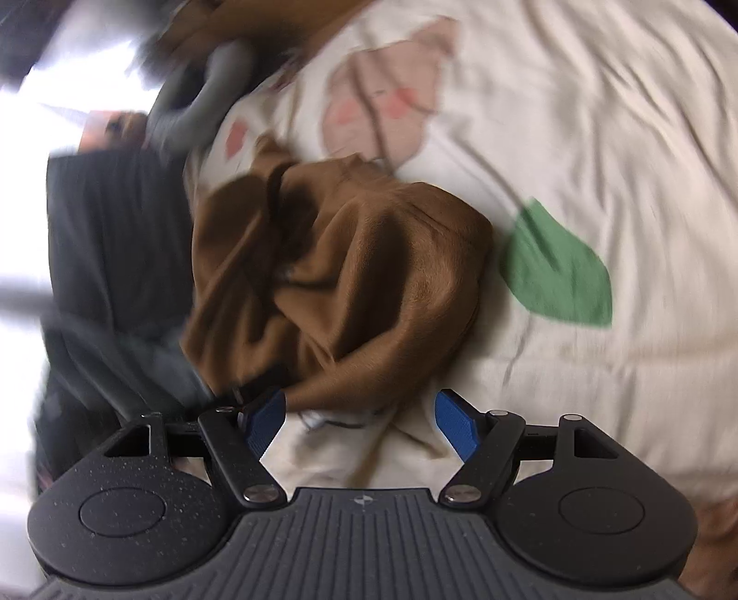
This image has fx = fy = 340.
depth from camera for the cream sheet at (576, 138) Roughly 5.8 inches.
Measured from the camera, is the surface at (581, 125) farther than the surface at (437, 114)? No.
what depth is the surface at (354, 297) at Roughly 8.0 inches.
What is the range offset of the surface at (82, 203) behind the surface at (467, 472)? Roughly 19.2 inches.
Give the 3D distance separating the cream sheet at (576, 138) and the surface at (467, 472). Roughly 7.1 inches.
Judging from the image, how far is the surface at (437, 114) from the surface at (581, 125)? Roughly 4.7 inches.
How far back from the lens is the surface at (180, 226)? Roughly 26.5 inches.
